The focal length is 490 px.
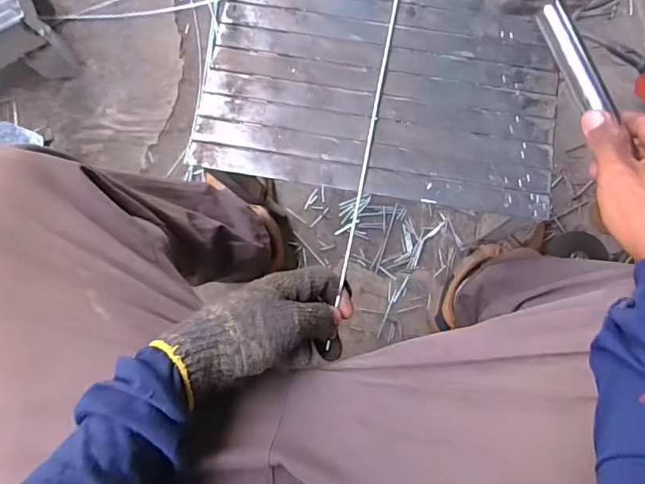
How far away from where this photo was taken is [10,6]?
2.581 ft

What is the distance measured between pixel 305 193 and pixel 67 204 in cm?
49.1

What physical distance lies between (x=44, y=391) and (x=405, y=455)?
27.1 centimetres

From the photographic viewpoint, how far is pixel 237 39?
1.613 ft

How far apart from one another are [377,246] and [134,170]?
450 millimetres

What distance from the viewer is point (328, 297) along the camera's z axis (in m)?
0.445

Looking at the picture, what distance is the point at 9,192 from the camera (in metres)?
0.412

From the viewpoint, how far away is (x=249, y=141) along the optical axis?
0.480 metres

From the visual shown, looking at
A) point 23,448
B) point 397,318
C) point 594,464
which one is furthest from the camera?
point 397,318

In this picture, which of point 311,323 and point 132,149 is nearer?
point 311,323

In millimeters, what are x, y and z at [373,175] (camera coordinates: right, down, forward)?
(50, -64, 462)

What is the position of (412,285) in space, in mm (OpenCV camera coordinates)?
(154, 69, 829)

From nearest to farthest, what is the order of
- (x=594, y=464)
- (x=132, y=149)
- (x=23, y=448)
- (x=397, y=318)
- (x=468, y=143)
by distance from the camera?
(x=594, y=464) < (x=23, y=448) < (x=468, y=143) < (x=397, y=318) < (x=132, y=149)

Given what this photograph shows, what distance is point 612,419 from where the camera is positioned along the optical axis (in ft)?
1.039

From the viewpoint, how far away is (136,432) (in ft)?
1.093

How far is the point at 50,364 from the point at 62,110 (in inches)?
27.15

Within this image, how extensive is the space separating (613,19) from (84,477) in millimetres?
1024

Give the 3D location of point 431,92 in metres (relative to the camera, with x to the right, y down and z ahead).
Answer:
(0.110, -0.149, 0.468)

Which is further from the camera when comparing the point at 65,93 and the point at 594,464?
the point at 65,93

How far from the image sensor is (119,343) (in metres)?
0.421

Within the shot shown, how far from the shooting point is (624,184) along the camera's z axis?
0.312 m

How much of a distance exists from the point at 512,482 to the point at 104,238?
0.369m

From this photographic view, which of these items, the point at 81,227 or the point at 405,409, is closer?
the point at 405,409
